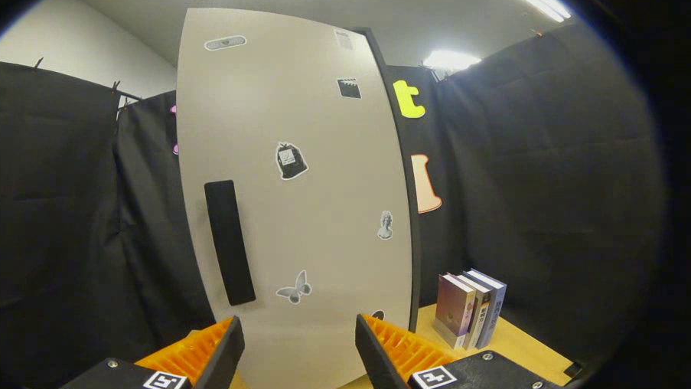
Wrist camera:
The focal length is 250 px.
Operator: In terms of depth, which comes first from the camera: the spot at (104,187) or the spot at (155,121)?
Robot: The closer one is the spot at (104,187).
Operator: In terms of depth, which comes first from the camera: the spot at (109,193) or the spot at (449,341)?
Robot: The closer one is the spot at (449,341).
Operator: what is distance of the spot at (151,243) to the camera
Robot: Around 28.1 inches.
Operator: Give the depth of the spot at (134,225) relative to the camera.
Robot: 27.6 inches, roughly.
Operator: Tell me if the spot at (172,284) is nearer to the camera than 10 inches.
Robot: no
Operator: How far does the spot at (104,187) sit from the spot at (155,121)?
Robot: Just about 15.9 inches.
